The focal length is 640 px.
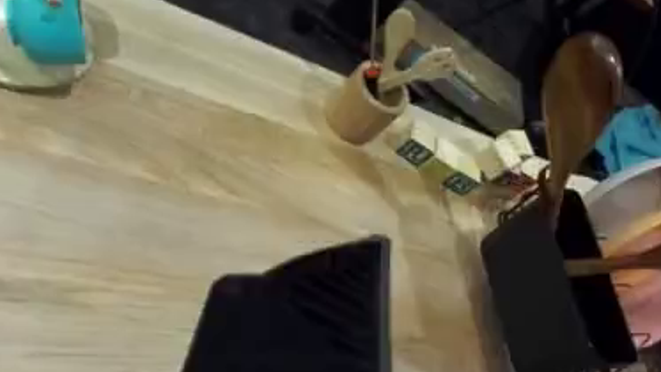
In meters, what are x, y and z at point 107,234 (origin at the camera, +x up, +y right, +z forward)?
(-0.033, -0.151, 0.456)

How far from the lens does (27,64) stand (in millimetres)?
475

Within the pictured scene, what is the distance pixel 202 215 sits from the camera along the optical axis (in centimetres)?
50.2

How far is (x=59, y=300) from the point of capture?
1.378 ft

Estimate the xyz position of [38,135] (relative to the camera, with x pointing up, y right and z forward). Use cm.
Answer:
(3.4, -19.9, 46.4)

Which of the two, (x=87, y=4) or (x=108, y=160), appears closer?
(x=108, y=160)

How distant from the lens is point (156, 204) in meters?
0.487

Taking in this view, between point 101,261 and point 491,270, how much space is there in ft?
1.083

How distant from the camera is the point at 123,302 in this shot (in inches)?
17.33

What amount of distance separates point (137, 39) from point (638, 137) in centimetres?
208.7

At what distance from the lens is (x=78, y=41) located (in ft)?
1.401

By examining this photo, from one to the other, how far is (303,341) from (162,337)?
0.341 metres

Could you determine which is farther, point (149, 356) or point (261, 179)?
point (261, 179)

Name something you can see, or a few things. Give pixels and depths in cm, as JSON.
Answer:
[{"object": "black holder", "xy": [548, 298], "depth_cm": 51.5}]

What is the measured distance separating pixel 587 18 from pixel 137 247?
8.767 ft

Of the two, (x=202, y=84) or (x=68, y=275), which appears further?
(x=202, y=84)

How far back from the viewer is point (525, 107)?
2.505 meters

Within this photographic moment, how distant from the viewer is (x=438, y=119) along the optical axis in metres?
0.719
